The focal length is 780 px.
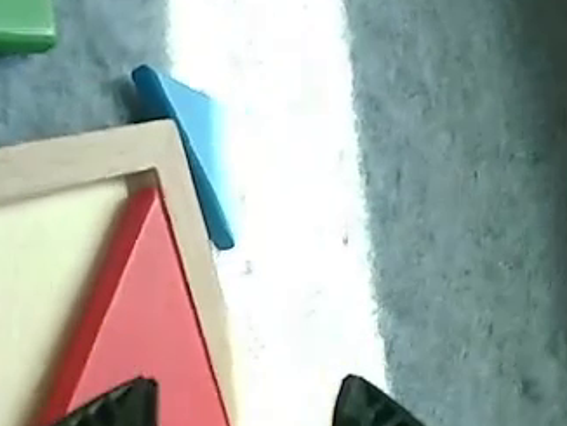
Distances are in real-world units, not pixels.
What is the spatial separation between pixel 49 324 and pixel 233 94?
0.083m

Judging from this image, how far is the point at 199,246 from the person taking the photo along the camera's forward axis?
7.01 inches

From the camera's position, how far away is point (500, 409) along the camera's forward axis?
276 mm

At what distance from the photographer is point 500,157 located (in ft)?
1.000

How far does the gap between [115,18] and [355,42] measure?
9.1 cm

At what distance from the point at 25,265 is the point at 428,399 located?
0.144 metres

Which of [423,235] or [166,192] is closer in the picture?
[166,192]

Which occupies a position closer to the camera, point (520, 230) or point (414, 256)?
point (414, 256)

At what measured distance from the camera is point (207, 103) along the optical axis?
0.189 metres

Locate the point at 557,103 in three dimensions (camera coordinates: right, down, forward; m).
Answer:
(0.115, -0.046, 0.349)

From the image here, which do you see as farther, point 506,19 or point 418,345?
point 506,19

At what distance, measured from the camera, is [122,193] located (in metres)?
0.173

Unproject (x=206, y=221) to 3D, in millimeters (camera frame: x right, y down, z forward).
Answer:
(-19, 2, 187)

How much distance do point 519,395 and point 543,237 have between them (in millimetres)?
67

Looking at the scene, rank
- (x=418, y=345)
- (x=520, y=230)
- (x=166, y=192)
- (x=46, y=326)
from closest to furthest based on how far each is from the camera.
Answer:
(x=46, y=326), (x=166, y=192), (x=418, y=345), (x=520, y=230)

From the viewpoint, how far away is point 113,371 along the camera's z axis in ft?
0.509

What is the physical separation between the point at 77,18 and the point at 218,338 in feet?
0.259

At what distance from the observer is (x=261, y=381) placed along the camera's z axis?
0.197 m

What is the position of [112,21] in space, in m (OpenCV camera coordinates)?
(-0.040, -0.044, 0.182)

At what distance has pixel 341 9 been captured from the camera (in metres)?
0.247

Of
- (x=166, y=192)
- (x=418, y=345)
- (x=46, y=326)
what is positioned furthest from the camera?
(x=418, y=345)

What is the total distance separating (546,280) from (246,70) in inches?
6.54

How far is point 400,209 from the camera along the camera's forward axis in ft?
0.830
